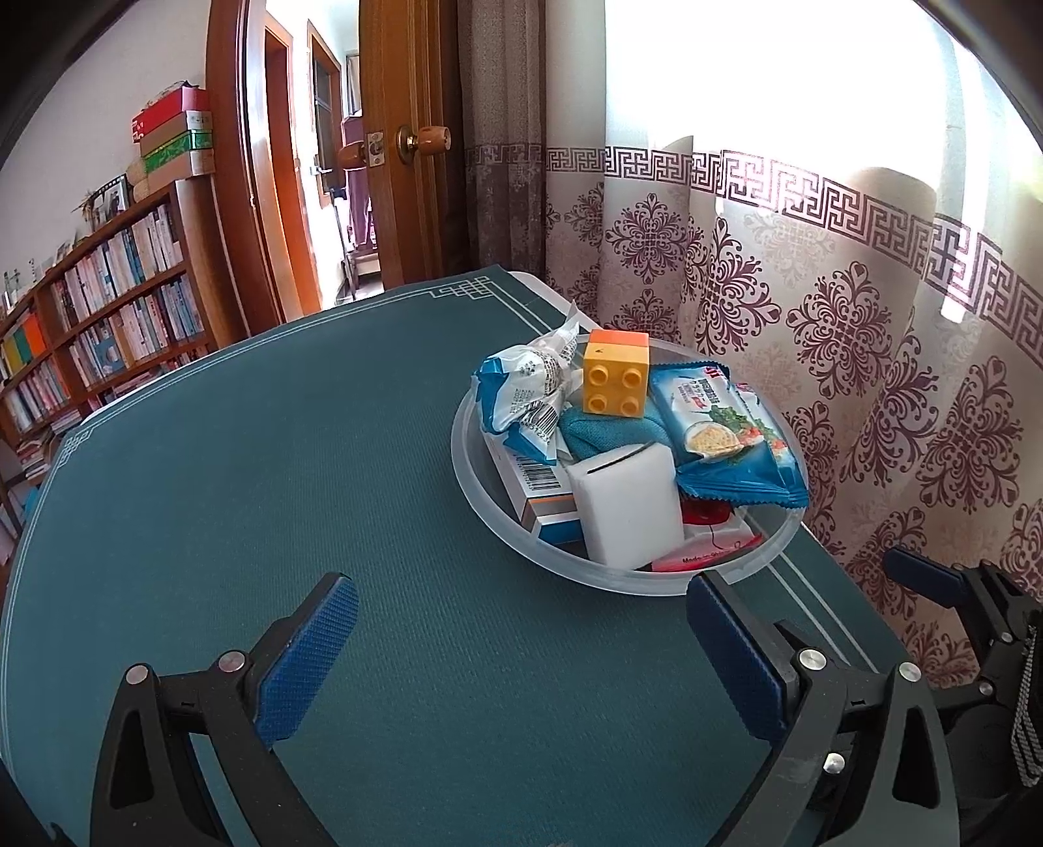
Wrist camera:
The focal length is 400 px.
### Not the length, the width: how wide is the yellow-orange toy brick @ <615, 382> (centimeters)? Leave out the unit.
3.1

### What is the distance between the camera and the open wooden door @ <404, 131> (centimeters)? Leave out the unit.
45.0

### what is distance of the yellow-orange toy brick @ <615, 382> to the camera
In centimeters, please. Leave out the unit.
18.7

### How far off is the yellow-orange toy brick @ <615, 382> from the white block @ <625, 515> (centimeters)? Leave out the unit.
6.4

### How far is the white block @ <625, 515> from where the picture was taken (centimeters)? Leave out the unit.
17.2

